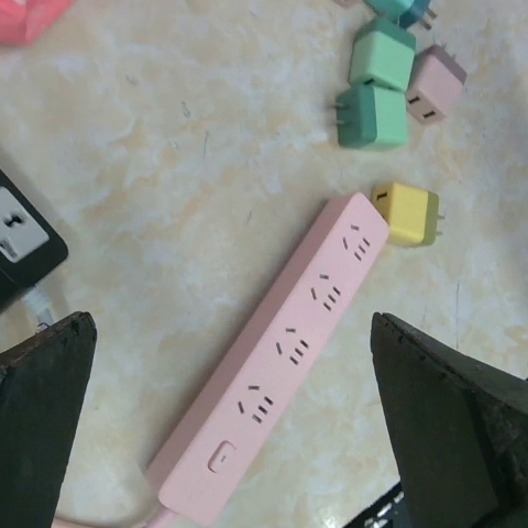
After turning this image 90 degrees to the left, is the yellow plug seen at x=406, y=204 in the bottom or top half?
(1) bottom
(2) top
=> (2) top
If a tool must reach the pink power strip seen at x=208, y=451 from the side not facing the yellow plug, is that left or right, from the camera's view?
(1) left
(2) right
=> (1) left
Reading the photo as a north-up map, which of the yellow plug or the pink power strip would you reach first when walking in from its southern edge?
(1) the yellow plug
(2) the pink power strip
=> (2) the pink power strip
